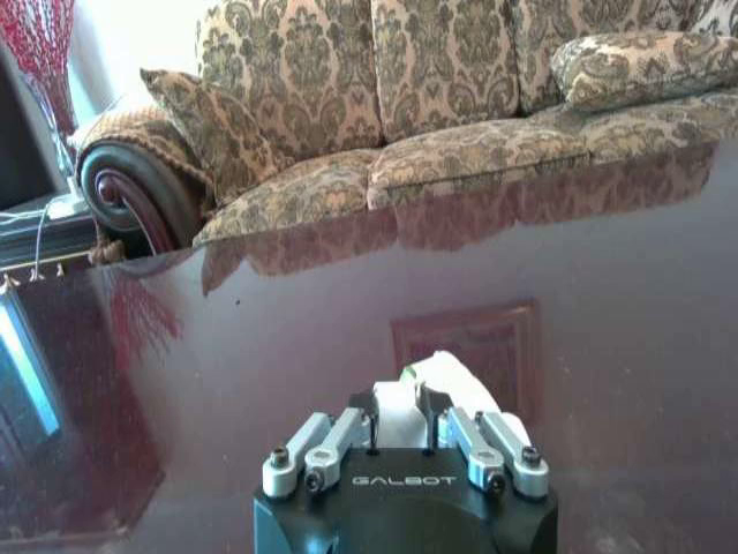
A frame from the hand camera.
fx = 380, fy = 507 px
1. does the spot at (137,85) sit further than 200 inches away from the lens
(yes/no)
No.
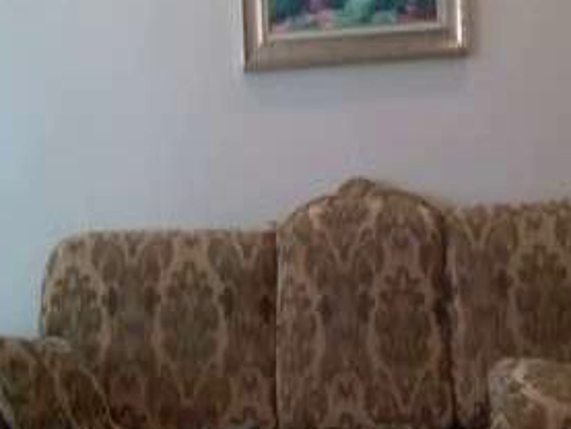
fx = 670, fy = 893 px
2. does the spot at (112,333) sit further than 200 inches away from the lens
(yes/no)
No.
